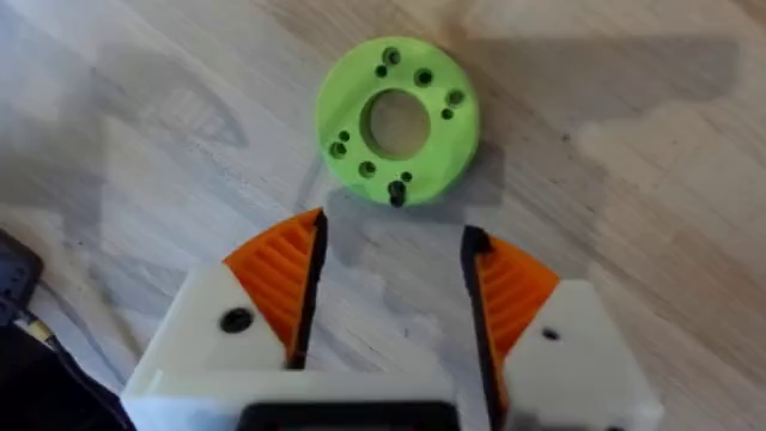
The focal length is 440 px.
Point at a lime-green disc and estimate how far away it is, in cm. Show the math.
Location: (391, 64)
Edge pixels: (338, 62), (455, 179)
Span in pixels = √((455 - 338)² + (179 - 62)²) = 165 px
Physical span ≈ 8.6 cm
Distance = focal length · physical span / span in pixels = 440 · 8.6 / 165 = 22.9 cm
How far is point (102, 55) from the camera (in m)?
0.266
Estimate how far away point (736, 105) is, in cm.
21.8
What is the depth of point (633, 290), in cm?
25.2
